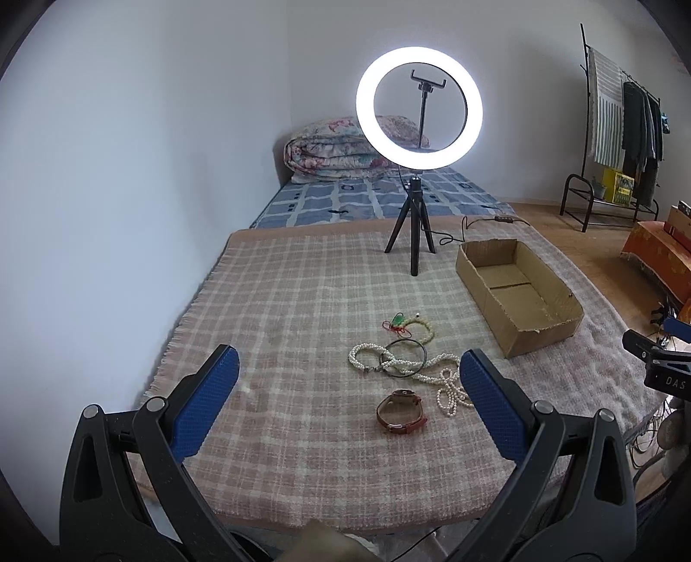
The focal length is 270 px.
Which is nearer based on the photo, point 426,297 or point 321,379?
point 321,379

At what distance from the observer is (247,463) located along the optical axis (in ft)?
0.817

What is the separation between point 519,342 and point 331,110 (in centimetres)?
169.4

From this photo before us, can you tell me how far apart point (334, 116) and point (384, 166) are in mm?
594

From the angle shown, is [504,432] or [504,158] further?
[504,158]

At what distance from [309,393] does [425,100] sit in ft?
1.793

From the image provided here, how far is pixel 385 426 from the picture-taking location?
0.289 m

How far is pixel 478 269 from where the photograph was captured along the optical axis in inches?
21.03

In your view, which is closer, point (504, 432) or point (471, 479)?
point (504, 432)

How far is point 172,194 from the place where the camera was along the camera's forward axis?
0.460m

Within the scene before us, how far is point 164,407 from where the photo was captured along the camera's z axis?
63mm

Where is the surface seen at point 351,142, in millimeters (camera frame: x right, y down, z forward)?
(25, -654, 1218)

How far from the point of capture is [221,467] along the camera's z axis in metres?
0.238

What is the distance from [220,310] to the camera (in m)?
0.491

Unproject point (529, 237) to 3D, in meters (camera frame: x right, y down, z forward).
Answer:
(0.549, -0.107, 0.661)

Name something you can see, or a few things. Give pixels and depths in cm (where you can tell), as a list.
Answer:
- green bead bracelet (415, 324)
- white pearl necklace (439, 380)
- checked blanket (302, 311): 48.0 cm
- dark bangle (404, 353)
- empty cardboard box (518, 293): 46.0 cm
- tripod (417, 174)

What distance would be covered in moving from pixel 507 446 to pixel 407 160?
0.508 metres

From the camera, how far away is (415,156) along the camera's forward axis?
0.477 m
